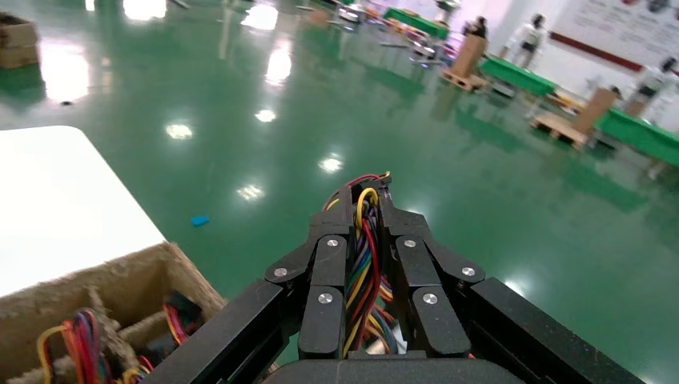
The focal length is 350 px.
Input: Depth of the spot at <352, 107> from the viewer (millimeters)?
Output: about 3702 millimeters
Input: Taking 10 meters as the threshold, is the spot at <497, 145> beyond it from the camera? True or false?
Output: false
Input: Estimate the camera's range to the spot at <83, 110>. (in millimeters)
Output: about 2174 millimeters
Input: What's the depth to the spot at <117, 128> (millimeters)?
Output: about 2153 millimeters
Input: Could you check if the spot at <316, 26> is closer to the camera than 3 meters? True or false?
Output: false
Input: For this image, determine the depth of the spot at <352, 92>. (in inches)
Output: about 161.2 inches
